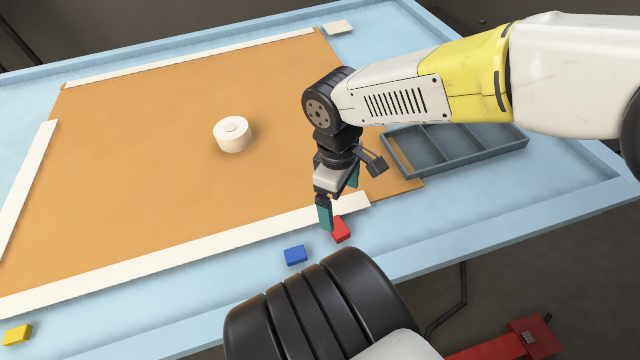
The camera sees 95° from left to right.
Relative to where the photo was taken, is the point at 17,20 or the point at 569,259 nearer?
the point at 569,259

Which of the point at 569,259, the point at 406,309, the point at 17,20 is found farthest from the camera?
the point at 17,20

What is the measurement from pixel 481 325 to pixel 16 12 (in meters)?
3.606

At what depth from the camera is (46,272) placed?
0.725 meters

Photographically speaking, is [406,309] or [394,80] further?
[394,80]

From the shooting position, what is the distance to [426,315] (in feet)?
4.238

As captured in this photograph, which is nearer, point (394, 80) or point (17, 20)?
point (394, 80)

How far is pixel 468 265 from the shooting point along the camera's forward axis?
1411 mm

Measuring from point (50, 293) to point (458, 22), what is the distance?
344.6 centimetres

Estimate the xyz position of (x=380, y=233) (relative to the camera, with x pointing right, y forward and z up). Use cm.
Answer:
(14.9, 72.9, -13.2)

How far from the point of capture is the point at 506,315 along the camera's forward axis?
126.6 centimetres

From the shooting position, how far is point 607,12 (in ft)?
5.618

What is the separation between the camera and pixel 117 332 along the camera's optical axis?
63.6cm

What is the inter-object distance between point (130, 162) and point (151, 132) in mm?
139

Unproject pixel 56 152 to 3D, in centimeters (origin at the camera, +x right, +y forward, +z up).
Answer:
(-89.1, 99.9, 9.3)

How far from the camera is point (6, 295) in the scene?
27.40 inches

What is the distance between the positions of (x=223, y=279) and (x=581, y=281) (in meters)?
1.552

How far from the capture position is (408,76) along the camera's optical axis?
27.4 centimetres

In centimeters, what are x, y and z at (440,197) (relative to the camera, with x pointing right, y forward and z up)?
(31.8, 77.9, -4.6)

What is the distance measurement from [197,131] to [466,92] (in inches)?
36.95

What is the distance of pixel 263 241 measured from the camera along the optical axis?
0.742 metres

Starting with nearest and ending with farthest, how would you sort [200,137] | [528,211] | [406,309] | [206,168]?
[406,309], [528,211], [206,168], [200,137]

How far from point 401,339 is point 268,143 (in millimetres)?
880
